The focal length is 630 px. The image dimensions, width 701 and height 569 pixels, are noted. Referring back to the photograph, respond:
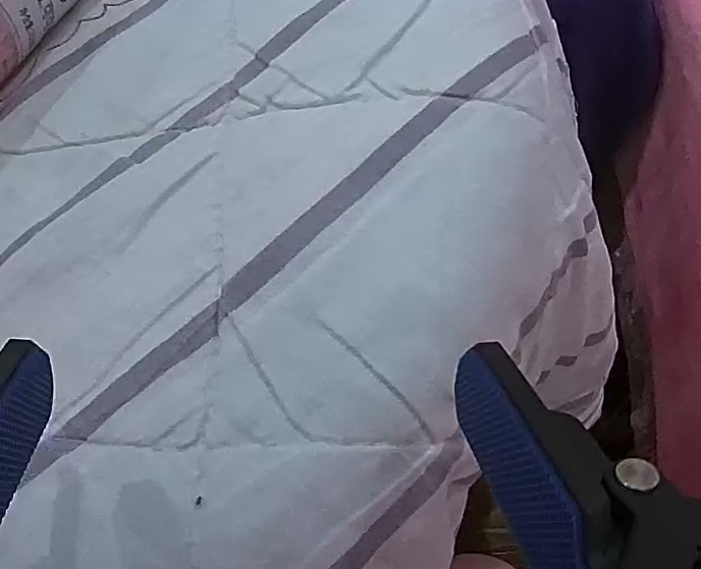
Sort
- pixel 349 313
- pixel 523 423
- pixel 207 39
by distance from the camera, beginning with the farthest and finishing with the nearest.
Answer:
1. pixel 207 39
2. pixel 349 313
3. pixel 523 423

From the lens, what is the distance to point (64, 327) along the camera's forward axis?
0.151 metres

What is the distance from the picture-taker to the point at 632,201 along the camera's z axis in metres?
0.570

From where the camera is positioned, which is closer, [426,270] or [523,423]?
[523,423]

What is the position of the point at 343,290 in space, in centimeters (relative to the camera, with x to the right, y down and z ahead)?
(-0.2, 0.1, 15.0)

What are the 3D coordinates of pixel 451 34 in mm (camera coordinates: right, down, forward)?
(34, -78, 188)

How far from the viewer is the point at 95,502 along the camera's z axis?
0.422ft

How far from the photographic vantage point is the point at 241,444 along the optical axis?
134mm

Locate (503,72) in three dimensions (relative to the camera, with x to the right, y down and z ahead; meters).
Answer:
(0.049, -0.063, 0.183)

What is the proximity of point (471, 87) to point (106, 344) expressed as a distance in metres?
0.125

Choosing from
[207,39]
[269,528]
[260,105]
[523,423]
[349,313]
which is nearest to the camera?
[523,423]

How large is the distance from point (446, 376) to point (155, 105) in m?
0.123

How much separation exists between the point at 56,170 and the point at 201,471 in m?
0.109

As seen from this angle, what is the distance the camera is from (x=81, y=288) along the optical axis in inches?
6.15

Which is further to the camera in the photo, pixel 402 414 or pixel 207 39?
pixel 207 39

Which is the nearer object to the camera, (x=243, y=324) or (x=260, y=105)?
(x=243, y=324)

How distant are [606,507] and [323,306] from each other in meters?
0.086

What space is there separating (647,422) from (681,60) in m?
0.314

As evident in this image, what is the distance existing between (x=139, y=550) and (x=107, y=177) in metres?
0.108

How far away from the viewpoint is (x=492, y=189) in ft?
0.541

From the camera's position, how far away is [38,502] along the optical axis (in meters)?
0.128

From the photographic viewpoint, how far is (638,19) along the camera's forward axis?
0.449m

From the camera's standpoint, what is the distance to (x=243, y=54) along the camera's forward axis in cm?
19.4
